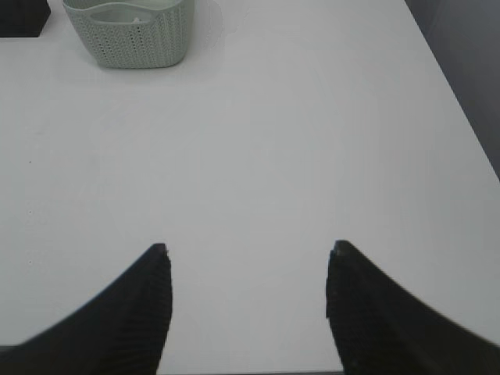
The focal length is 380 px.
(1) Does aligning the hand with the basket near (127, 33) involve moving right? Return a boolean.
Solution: false
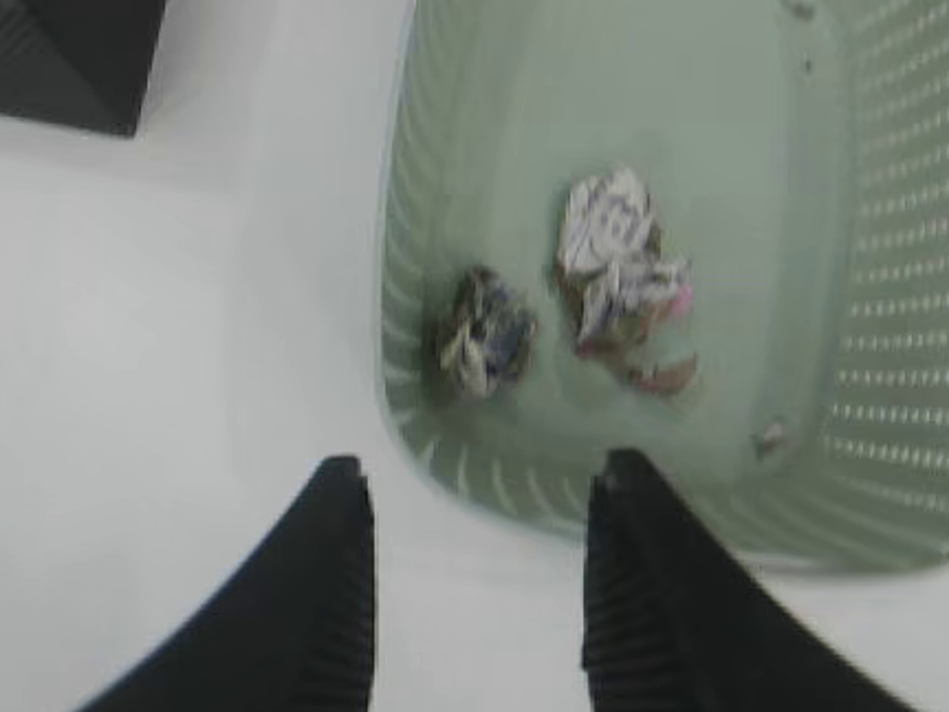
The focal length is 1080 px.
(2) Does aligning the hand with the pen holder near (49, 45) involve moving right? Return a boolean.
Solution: false
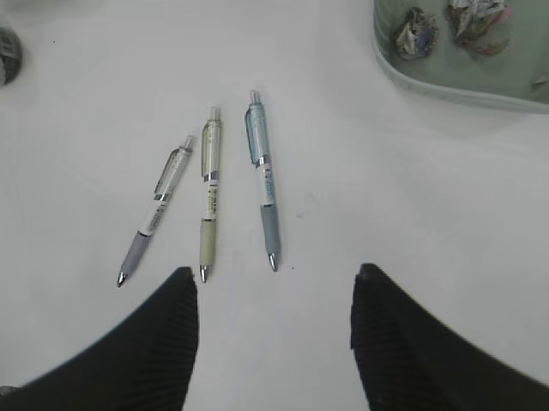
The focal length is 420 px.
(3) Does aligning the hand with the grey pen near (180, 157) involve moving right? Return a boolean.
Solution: false
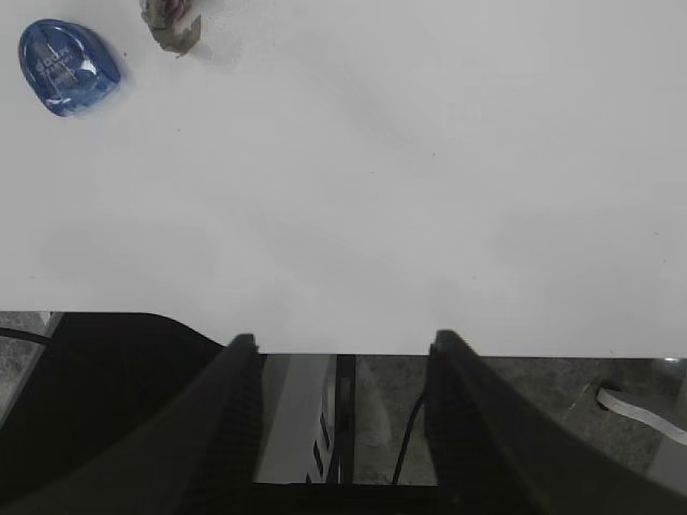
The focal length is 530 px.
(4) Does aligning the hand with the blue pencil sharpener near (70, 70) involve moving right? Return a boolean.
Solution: false
